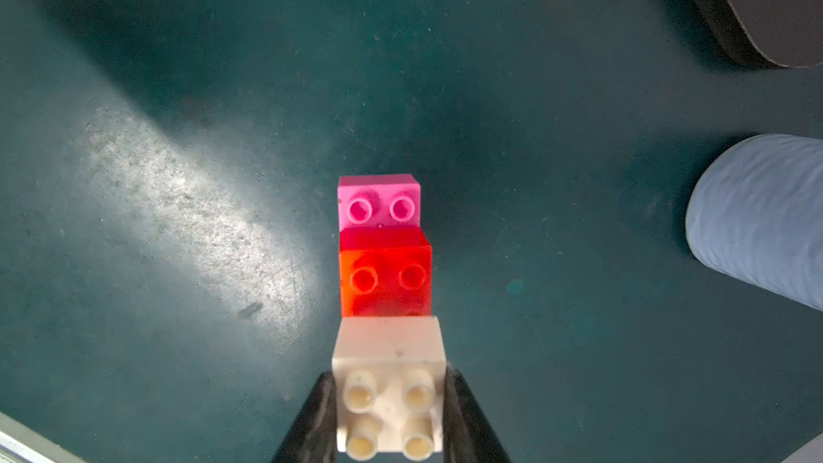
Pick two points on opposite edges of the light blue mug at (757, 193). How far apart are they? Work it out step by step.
True size ≈ 9.9 cm
Opposite edges: (757, 135), (757, 286)
Apparent size = 286 − 135 = 151 px
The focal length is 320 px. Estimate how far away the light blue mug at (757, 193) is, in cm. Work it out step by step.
Depth = focal length × true size ÷ apparent size = 320 × 9.9 ÷ 151 = 21.0 cm
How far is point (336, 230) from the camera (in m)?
0.230
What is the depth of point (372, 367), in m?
0.087
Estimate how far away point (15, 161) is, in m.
0.198
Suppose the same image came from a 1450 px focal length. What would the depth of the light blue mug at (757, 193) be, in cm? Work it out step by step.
Depth = focal length × true size ÷ apparent size = 1450 × 9.9 ÷ 151 = 95.1 cm
